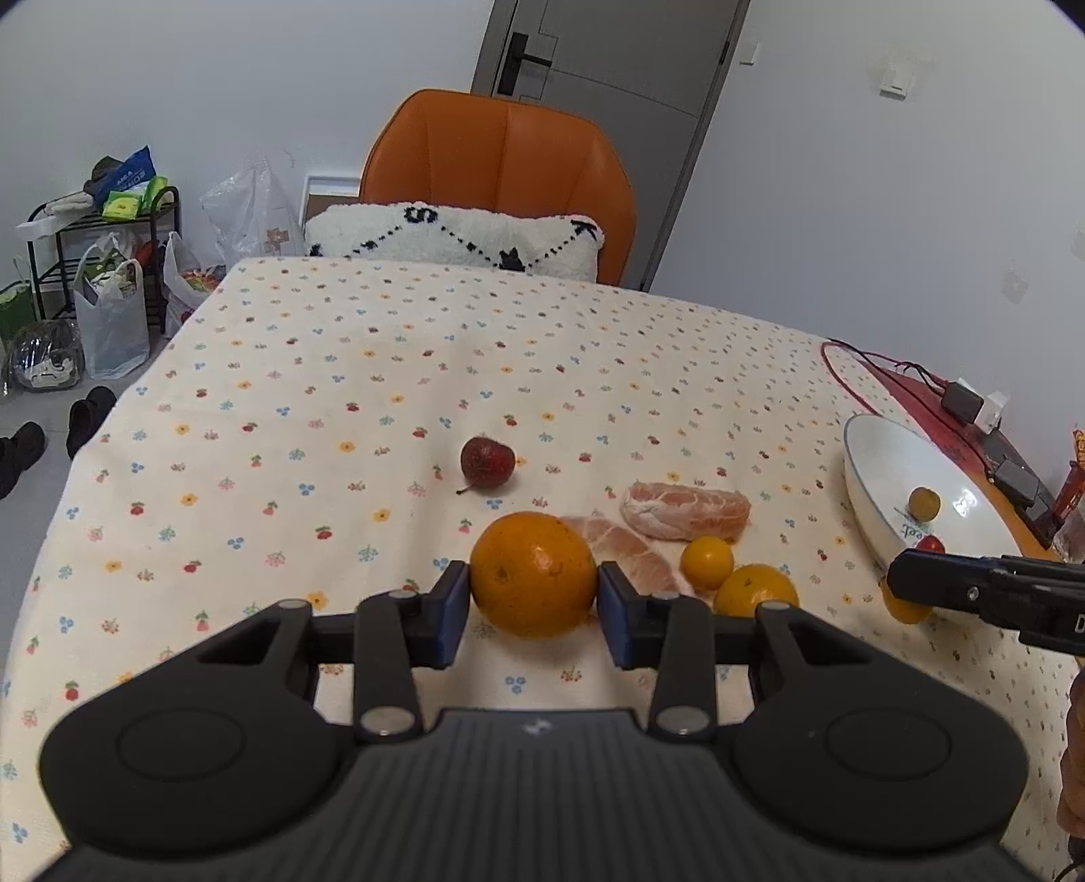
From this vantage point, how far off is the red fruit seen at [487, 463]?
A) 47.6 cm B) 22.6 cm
B
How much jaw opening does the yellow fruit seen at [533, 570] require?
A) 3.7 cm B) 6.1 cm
A
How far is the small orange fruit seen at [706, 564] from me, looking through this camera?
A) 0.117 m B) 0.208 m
B
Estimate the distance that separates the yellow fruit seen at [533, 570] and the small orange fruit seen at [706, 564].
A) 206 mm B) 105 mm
B
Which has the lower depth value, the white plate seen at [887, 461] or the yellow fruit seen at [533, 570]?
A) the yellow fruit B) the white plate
A
